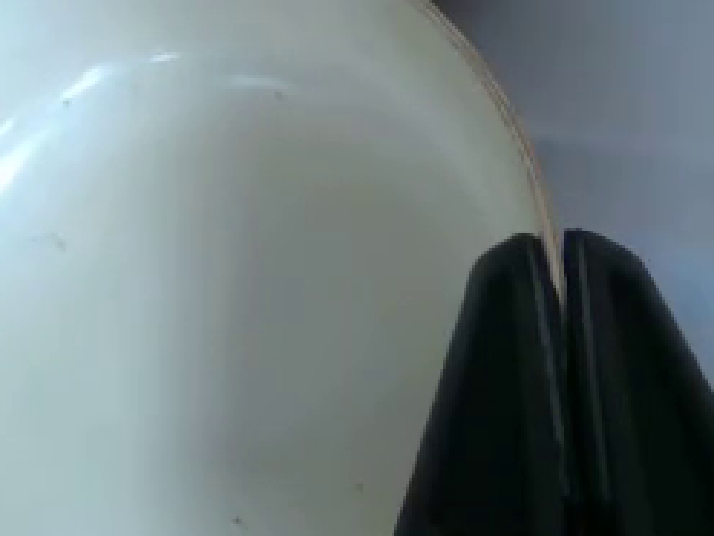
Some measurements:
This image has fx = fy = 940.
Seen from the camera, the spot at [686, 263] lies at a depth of 34 inches.
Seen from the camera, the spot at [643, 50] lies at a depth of 21 inches.
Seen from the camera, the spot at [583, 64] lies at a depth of 22 inches.
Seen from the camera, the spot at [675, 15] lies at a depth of 21 inches.
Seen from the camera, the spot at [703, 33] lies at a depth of 21 inches.
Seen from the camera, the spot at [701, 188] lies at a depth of 32 inches.
